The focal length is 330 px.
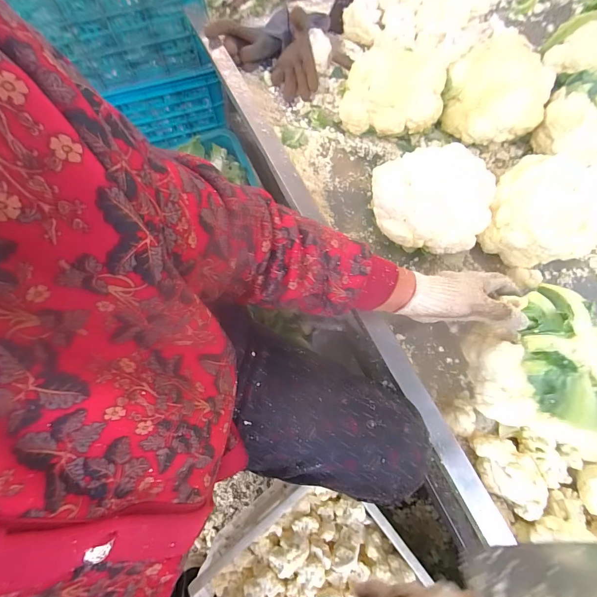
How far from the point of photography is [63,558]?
0.160m

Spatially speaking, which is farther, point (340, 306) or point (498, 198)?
point (498, 198)

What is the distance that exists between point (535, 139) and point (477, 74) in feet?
0.565

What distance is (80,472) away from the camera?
6.99 inches

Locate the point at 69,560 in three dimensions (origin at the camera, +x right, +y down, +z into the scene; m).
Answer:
(-0.117, 0.134, 0.164)

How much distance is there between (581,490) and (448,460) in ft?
0.649

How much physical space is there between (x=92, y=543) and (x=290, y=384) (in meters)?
0.261

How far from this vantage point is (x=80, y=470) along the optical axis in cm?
17.8

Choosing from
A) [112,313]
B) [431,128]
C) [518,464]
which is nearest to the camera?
[112,313]

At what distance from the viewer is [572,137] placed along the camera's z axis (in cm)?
57.3

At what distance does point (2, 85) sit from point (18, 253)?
6.1 centimetres

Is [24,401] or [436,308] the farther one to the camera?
[436,308]

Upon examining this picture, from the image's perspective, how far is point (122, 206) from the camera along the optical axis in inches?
5.80

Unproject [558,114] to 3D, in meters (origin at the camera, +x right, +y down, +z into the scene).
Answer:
(0.438, -0.310, 0.584)

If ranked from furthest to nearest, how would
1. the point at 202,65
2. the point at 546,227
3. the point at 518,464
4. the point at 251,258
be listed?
the point at 202,65, the point at 546,227, the point at 518,464, the point at 251,258

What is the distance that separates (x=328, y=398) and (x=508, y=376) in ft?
0.706

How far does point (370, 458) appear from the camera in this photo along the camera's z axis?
1.249ft

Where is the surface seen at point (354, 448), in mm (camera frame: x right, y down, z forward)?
(64, 174, 385)

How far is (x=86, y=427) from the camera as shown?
0.174 metres

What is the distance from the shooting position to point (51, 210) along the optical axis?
0.131 m

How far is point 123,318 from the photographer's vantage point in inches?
7.22

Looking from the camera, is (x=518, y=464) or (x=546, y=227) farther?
(x=546, y=227)

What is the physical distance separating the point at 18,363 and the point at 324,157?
2.009 feet
